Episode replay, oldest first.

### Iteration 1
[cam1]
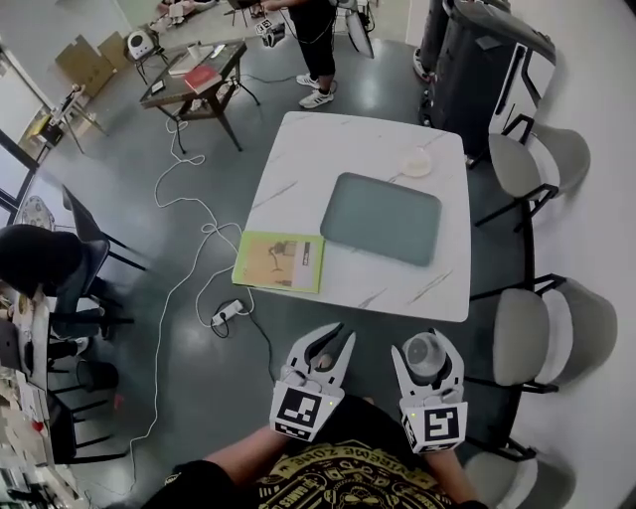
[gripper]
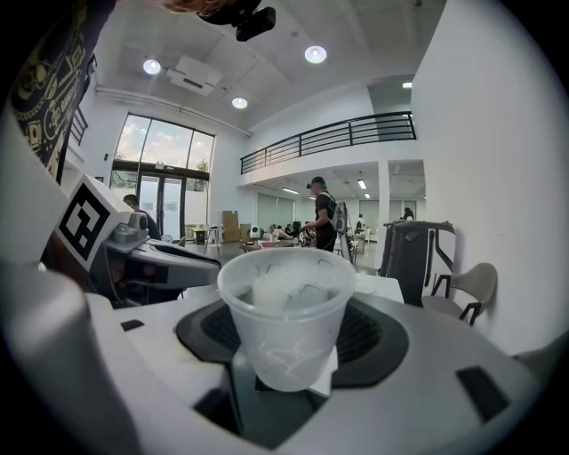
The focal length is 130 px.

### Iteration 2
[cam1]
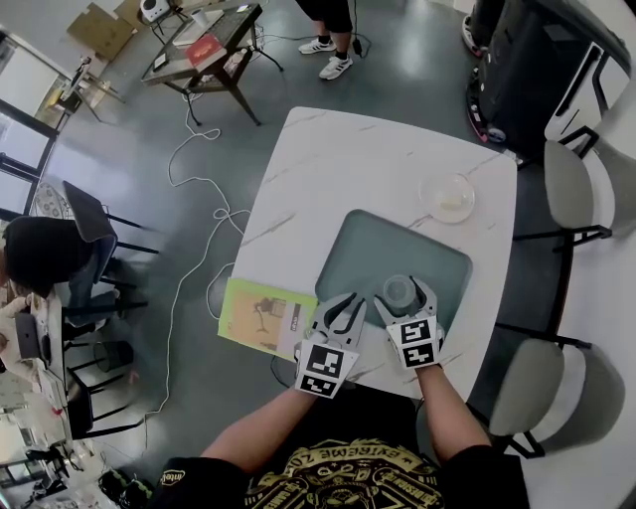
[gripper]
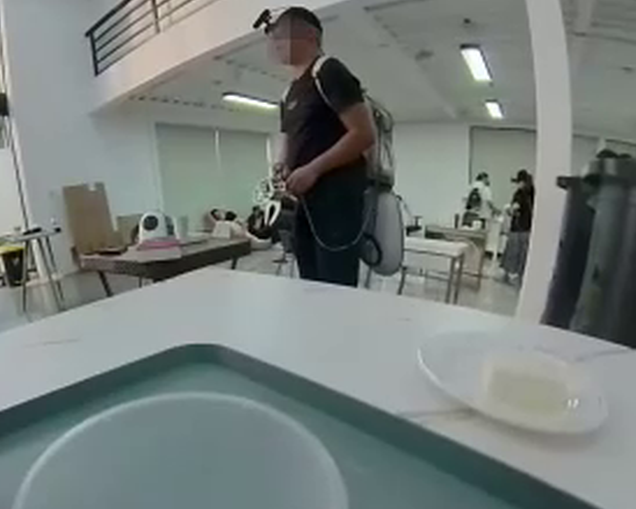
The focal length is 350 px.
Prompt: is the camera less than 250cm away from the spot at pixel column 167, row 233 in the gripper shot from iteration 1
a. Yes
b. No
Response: b

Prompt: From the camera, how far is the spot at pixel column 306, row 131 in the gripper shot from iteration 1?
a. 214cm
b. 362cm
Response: b

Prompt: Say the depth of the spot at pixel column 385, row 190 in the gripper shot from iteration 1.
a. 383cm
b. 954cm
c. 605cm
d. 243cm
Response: d

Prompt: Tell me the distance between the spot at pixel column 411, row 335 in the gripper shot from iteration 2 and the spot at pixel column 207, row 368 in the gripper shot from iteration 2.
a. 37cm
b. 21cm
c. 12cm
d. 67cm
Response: b

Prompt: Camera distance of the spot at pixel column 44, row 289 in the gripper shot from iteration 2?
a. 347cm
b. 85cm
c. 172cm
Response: a

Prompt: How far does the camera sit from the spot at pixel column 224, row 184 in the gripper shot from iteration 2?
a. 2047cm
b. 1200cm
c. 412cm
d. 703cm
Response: d

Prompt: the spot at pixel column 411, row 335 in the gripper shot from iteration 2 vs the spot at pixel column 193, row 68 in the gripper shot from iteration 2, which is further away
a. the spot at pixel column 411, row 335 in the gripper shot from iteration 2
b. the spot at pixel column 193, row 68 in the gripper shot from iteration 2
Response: b

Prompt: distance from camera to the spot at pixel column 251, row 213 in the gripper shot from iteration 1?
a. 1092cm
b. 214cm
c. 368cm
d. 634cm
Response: d

